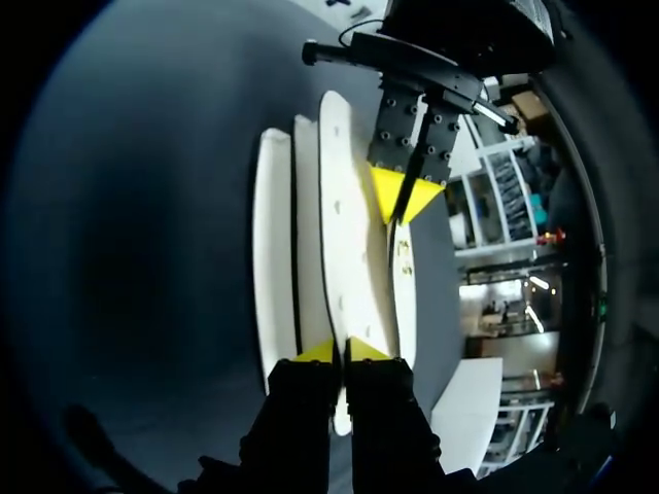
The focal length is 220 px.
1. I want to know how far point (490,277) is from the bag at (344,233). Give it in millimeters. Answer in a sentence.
The bag at (344,233) lies at a distance from point (490,277) of about 2460 millimeters.
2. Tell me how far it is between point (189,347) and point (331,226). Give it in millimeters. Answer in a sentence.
Between point (189,347) and point (331,226), the distance is 104 millimeters.
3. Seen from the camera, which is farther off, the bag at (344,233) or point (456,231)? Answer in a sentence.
Out of the bag at (344,233) and point (456,231), the one further from the camera is point (456,231).
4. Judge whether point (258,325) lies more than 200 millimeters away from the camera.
no
